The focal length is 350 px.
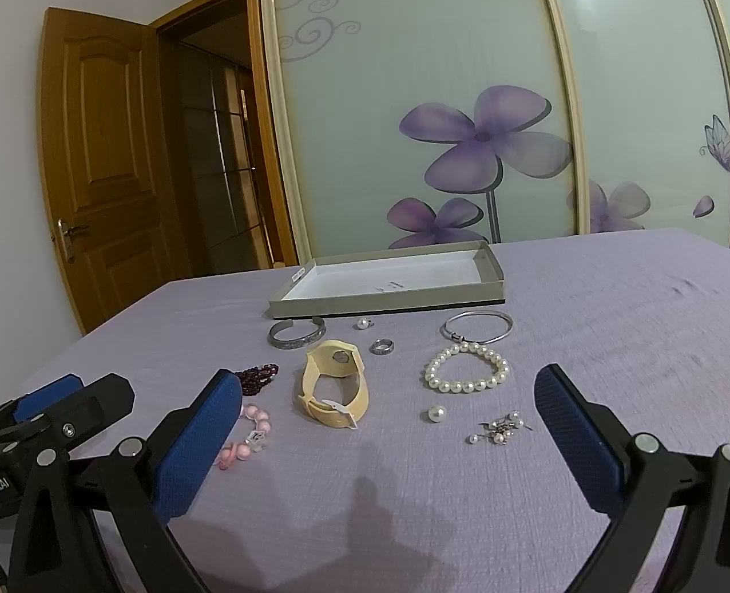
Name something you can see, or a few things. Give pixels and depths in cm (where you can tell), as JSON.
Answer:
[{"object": "yellow watch", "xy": [336, 381], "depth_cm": 30.7}, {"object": "silver bangle", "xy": [479, 327]}, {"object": "ring", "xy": [383, 347]}, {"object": "pearl bracelet", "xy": [467, 370]}, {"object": "wooden door", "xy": [104, 172], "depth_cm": 119.3}, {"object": "open shallow grey box", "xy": [390, 281], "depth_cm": 51.6}]

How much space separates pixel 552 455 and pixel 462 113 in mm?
869

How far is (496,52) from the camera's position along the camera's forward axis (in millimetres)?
724

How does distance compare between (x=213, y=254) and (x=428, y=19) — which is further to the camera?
(x=213, y=254)

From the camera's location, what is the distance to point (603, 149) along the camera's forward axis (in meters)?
0.790

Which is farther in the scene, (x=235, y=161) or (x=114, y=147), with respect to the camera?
(x=235, y=161)

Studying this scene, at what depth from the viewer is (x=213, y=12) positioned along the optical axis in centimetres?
137.7

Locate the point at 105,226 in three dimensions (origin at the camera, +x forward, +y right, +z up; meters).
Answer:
(1.226, -1.154, 0.278)

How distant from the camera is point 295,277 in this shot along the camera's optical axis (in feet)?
1.756

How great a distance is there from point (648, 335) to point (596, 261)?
0.733 ft

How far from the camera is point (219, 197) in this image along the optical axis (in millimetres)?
2360

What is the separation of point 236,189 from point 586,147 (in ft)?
8.278

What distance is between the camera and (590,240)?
540mm

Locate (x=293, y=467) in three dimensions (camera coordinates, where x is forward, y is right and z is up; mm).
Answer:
(218, -50, -117)

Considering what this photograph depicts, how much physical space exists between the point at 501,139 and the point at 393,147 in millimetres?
295

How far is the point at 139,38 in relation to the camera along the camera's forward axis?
3.962ft

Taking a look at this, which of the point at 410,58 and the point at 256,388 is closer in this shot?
the point at 256,388

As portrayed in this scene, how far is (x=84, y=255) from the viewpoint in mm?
1111
